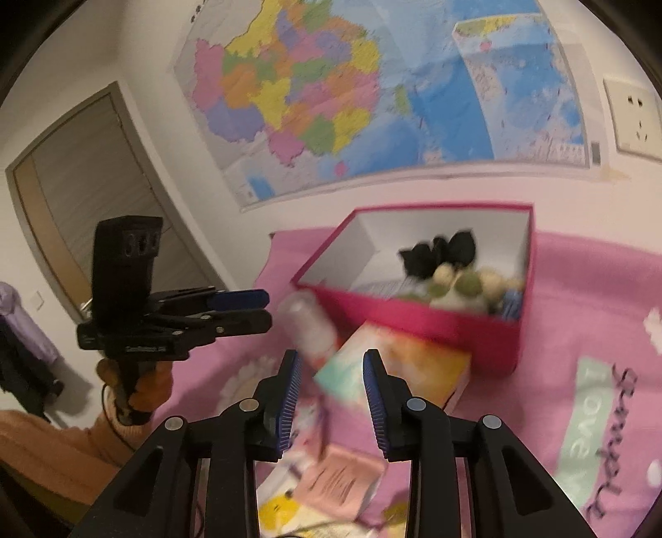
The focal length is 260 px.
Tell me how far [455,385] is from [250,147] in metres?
0.646

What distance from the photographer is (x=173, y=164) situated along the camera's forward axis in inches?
39.13

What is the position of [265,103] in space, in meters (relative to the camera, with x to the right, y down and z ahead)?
(-0.138, -0.388, 0.409)

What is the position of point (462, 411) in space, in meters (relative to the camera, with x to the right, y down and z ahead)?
(0.123, 0.114, 0.199)

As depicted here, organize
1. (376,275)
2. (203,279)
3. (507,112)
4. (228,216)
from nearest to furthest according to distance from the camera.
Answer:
(507,112) < (376,275) < (228,216) < (203,279)

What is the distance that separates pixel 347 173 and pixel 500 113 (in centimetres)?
28.7

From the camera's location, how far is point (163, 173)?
1.117m

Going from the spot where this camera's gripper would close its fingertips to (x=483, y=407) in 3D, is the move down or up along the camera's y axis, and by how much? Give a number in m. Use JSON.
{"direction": "down", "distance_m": 0.072}

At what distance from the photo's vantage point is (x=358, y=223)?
0.418m

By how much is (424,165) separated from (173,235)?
1414mm

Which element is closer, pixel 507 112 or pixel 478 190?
pixel 507 112

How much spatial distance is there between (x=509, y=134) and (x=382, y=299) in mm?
257

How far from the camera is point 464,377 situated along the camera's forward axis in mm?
197

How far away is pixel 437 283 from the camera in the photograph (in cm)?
26.2

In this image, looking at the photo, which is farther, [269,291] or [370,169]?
[269,291]

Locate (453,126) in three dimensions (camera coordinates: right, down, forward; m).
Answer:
(0.154, -0.210, 0.250)

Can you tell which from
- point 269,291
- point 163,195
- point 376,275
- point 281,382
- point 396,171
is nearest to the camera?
point 281,382

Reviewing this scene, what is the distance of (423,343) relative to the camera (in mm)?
224

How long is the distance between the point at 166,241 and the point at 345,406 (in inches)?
56.42

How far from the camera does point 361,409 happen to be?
20.8cm

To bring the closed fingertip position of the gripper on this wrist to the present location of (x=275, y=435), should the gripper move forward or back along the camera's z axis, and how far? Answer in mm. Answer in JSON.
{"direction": "back", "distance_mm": 61}

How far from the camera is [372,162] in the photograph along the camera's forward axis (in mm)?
375

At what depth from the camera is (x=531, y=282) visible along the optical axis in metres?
0.174

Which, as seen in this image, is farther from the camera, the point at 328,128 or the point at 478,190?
the point at 328,128

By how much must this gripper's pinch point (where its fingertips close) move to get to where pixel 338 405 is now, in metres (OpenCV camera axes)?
(0.005, 0.091, 0.135)

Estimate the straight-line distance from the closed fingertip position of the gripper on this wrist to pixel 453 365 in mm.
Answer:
123
